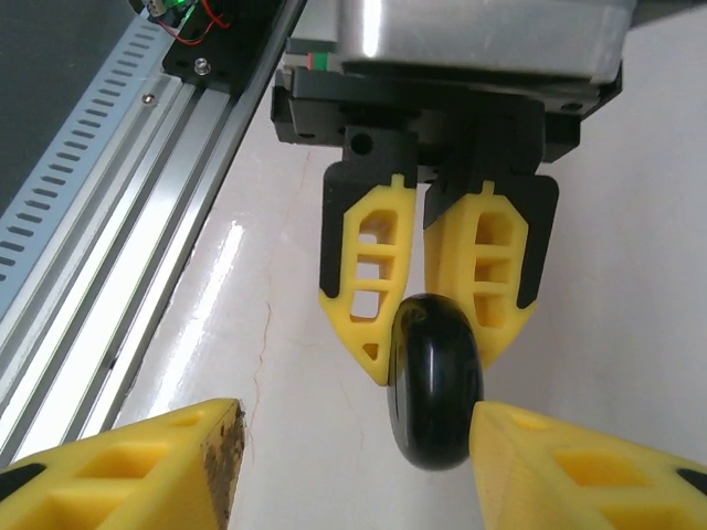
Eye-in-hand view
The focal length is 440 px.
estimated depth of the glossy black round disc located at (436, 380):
0.106 m.
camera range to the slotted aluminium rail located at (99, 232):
0.299 m.
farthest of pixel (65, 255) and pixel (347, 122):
Pixel (65, 255).
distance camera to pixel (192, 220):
0.309 m.
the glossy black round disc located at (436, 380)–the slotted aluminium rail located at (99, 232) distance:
0.280 m.
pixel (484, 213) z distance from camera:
0.122 m.
